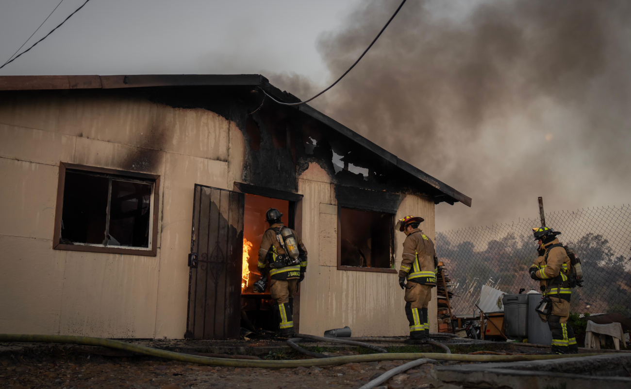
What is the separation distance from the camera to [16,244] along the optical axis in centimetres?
558

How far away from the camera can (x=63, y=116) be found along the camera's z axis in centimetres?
610

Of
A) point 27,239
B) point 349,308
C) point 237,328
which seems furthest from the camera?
point 349,308

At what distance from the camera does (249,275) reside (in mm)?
10539

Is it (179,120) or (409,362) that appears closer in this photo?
(409,362)

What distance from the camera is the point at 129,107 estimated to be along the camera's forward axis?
21.9ft

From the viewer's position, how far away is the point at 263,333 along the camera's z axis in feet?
26.1

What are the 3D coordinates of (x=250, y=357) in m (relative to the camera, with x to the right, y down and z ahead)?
(-0.74, 1.85, 5.41)

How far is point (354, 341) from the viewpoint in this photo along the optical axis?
21.1 feet

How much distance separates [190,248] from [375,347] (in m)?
2.89

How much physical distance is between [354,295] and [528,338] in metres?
3.36

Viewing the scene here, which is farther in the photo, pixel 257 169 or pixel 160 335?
pixel 257 169

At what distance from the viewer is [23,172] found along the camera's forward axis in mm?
5742

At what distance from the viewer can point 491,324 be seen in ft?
32.4

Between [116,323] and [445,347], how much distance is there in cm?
422

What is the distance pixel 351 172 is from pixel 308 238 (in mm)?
1649

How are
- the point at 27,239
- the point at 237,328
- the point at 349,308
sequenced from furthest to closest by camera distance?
the point at 349,308, the point at 237,328, the point at 27,239

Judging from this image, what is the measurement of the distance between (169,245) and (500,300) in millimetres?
7766

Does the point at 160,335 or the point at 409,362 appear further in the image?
the point at 160,335

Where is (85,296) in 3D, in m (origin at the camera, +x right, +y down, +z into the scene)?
(-2.87, 1.28, 5.94)

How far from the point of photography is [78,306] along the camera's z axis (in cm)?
588

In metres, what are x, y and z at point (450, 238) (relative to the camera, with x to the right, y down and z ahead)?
(3.46, 1.14, 12.16)

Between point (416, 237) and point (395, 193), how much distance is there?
223 centimetres
